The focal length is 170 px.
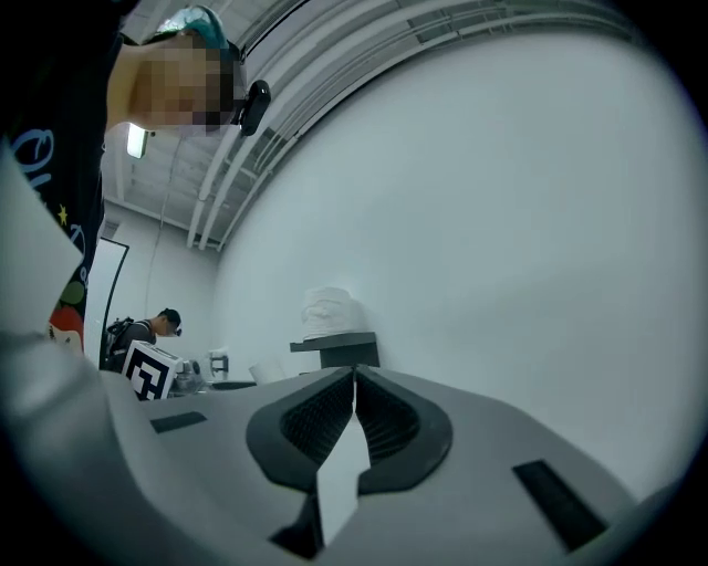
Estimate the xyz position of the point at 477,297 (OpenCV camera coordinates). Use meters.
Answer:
(0.197, 0.026, 0.234)

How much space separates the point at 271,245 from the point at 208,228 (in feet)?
4.955

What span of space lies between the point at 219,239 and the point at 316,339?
2.476 metres

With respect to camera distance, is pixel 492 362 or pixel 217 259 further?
pixel 217 259

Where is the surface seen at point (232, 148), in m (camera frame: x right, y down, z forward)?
(-1.039, -1.133, 1.002)

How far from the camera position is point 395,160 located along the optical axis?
16.36 inches

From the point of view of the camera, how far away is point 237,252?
1.283 m

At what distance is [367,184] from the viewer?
45.9cm

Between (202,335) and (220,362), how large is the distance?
36.19 inches

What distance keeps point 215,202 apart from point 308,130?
1108 millimetres

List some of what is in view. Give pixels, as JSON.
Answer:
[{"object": "holder", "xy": [337, 350]}, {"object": "person", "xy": [138, 333]}]

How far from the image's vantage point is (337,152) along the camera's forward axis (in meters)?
0.640

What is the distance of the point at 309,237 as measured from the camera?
0.577m

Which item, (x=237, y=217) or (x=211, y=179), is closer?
(x=211, y=179)

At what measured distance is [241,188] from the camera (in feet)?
5.025

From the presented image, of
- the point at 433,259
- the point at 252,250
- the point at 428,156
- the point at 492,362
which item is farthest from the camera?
the point at 252,250

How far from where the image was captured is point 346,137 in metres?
0.639

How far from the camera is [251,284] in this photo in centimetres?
84.5
